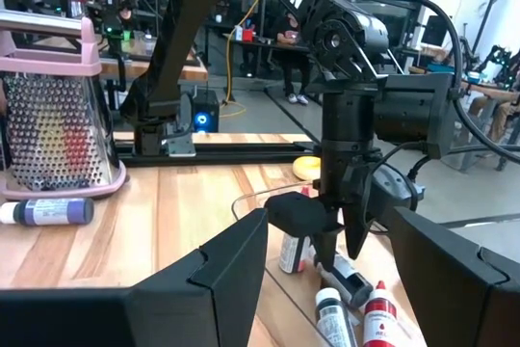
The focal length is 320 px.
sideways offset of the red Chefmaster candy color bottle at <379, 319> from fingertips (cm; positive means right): 6.7
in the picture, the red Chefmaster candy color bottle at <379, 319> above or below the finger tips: below
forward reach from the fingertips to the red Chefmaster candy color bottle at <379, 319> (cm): 15.8
